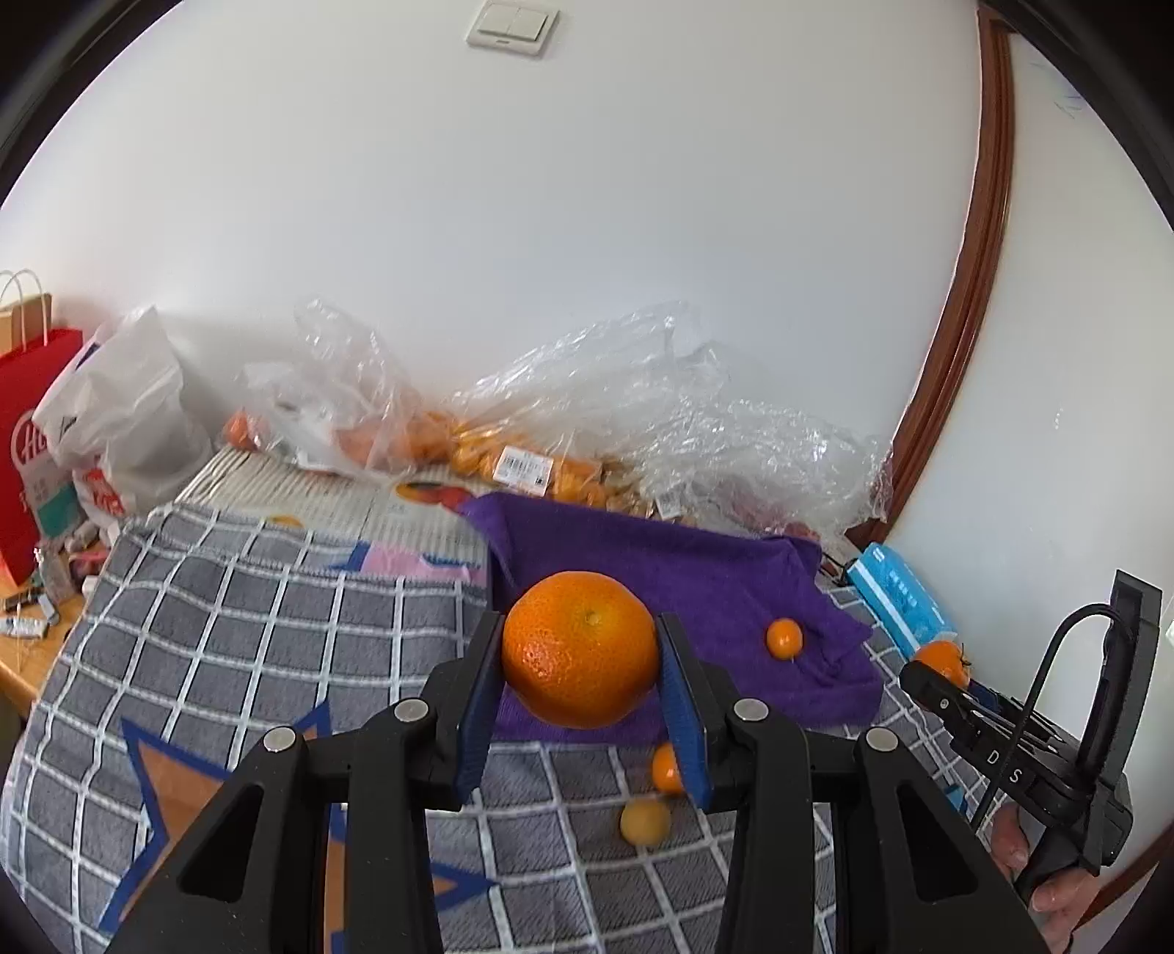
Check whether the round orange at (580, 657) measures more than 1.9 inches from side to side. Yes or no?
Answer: No.
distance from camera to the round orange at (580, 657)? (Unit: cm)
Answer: Roughly 9.6 centimetres from the viewpoint.
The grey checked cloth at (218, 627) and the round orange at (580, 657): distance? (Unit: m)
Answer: About 0.249 metres, straight-line.
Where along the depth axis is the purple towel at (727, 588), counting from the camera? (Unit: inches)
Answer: 16.5 inches or so.
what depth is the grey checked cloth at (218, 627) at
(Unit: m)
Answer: About 0.203 metres.
